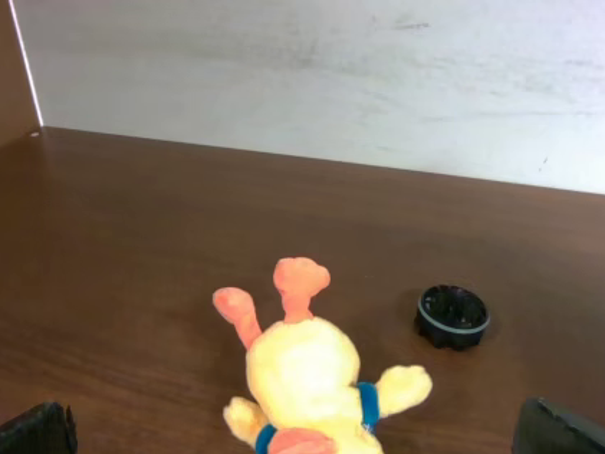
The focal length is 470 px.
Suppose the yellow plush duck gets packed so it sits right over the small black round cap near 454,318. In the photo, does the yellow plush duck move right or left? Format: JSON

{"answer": "right"}

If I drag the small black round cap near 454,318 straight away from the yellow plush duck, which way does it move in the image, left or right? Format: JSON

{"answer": "right"}

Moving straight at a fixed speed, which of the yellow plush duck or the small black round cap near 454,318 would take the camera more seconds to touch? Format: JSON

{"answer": "the small black round cap"}

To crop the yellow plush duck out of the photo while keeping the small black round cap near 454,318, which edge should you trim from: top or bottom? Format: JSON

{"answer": "bottom"}

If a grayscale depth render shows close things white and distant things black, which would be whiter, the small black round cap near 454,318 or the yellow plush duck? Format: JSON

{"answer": "the yellow plush duck"}

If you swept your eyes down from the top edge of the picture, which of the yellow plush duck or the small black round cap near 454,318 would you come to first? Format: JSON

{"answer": "the small black round cap"}

